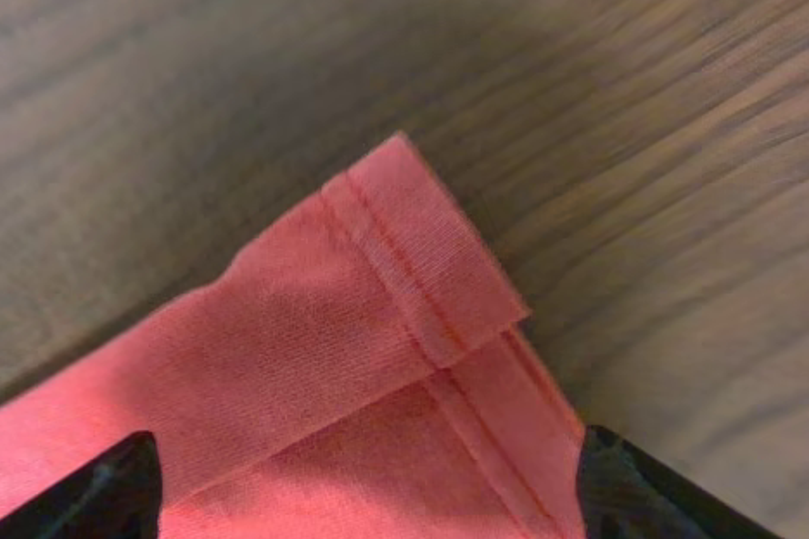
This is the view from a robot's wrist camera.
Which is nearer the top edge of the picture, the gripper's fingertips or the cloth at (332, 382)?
the cloth at (332, 382)
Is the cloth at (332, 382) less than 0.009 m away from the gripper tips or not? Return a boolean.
false
